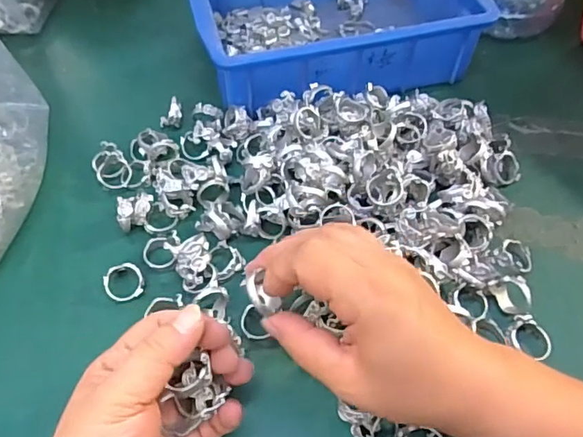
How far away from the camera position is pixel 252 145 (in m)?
0.40

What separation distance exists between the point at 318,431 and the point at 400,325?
112 mm

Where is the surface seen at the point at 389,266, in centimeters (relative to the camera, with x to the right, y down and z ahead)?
(4.5, 2.2, 23.7)

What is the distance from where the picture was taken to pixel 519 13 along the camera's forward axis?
511 mm

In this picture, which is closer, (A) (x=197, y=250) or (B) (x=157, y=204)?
(A) (x=197, y=250)

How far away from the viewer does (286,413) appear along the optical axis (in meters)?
0.30

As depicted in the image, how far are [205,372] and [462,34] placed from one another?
0.34 meters

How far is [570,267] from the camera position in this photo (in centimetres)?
36.7

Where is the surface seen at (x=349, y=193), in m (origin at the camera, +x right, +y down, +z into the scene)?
(0.041, -0.018, 0.366)

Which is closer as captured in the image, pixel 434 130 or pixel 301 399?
pixel 301 399

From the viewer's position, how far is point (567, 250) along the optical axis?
374 mm

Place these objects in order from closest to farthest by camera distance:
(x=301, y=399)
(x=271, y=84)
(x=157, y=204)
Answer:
(x=301, y=399) < (x=157, y=204) < (x=271, y=84)

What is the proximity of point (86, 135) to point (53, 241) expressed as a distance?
104 mm

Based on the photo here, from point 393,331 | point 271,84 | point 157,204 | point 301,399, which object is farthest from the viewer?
point 271,84

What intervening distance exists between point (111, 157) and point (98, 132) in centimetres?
5.3

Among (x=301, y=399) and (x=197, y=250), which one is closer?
(x=301, y=399)

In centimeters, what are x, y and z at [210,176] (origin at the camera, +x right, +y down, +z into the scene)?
(-6.1, -3.1, 37.6)

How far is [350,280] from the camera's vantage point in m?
0.23

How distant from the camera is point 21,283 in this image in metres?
0.35

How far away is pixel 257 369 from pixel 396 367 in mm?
116

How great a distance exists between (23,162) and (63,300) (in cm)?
11.9

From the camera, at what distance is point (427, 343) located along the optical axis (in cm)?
22.7

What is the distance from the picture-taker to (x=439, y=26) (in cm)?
41.1
